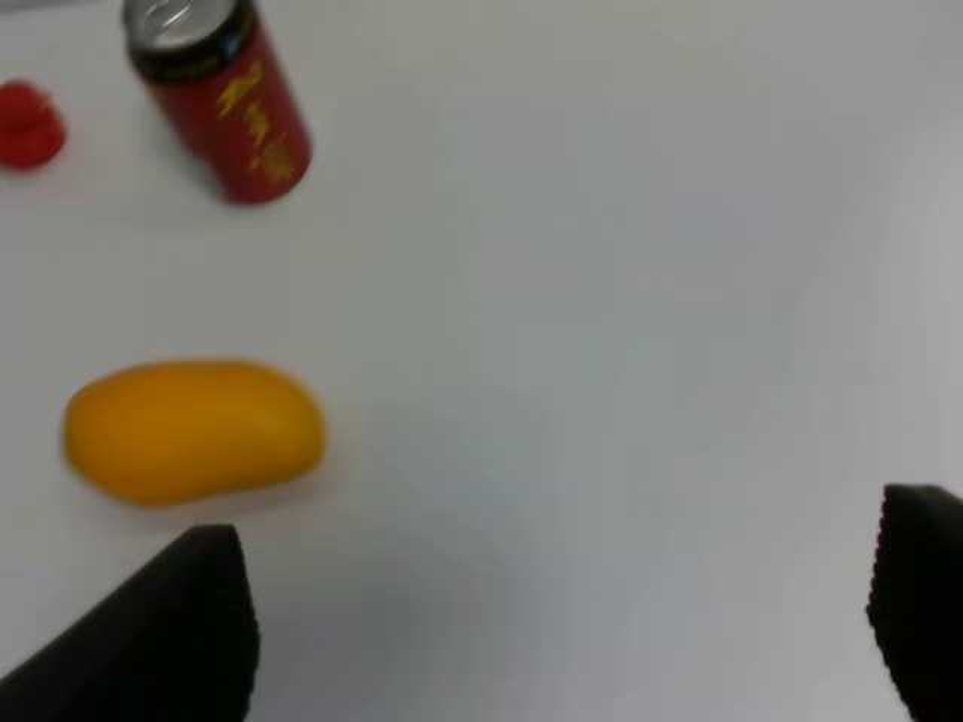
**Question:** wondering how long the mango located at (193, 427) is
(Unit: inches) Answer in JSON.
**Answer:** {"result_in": 4.1}

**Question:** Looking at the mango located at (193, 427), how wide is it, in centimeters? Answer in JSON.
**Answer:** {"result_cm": 5.9}

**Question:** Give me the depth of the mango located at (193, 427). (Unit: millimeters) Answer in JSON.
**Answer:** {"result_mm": 377}

